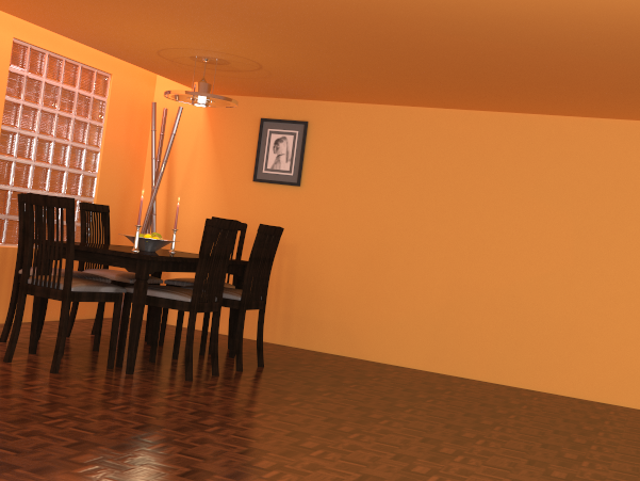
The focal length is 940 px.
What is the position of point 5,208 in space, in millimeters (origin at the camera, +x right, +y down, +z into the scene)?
(-1904, -192, 5608)

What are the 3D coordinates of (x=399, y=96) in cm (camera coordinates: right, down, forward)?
(50, -91, 598)

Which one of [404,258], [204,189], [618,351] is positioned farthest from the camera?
[204,189]

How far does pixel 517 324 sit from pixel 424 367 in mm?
657

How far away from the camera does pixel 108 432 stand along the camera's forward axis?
325cm

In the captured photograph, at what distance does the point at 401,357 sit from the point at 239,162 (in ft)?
5.89

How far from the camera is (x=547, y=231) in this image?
600cm

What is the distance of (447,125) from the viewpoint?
246 inches

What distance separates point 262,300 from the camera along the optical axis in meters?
5.35

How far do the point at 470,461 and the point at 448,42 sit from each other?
1.85 meters

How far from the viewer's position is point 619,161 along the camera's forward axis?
19.3 ft

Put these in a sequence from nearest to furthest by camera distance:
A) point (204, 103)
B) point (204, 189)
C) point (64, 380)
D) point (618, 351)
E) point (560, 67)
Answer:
1. point (64, 380)
2. point (560, 67)
3. point (204, 103)
4. point (618, 351)
5. point (204, 189)

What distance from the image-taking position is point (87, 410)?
3563 millimetres

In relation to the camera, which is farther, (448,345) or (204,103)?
(448,345)

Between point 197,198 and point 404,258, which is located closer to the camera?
point 404,258

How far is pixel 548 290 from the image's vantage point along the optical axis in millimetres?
5984

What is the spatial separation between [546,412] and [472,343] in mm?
1036

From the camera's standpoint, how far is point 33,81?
5699mm

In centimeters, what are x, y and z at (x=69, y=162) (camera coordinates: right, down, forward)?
(-166, -51, 615)

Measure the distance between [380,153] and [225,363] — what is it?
6.29ft

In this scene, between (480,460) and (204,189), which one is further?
(204,189)

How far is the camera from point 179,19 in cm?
446

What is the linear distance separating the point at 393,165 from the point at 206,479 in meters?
3.82
